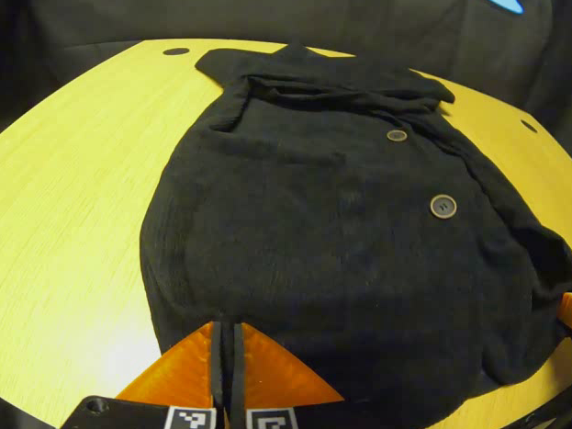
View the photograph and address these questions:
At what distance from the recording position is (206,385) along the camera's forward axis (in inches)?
3.14

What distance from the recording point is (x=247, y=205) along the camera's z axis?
0.188m

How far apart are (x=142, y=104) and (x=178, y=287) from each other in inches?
10.72

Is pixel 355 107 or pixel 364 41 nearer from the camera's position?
pixel 355 107

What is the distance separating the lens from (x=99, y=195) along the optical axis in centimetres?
18.4

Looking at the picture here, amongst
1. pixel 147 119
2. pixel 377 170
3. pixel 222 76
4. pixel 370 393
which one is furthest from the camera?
pixel 222 76

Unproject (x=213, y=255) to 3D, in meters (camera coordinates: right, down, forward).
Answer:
(-0.040, 0.027, 0.158)

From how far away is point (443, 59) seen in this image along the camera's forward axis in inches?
21.53

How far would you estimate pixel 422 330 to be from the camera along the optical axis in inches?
5.33

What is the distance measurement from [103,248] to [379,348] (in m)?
0.172

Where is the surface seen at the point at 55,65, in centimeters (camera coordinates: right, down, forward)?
(-63.9, -49.8, 53.3)

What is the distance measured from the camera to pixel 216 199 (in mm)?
188

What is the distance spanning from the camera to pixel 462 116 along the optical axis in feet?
1.267

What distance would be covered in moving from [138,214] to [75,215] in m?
0.049

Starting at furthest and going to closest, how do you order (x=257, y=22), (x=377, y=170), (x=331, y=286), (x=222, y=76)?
(x=257, y=22)
(x=222, y=76)
(x=377, y=170)
(x=331, y=286)

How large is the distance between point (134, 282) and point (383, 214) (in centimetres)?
16.6

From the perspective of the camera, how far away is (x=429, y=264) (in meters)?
0.166

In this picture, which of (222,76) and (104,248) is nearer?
(104,248)

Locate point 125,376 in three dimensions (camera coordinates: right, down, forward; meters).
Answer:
(-0.073, 0.091, 0.105)

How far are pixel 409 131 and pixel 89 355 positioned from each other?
0.336 m

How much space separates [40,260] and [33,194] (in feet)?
0.269

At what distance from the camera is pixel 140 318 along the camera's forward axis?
0.129m

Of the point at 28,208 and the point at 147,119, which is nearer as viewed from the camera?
the point at 28,208
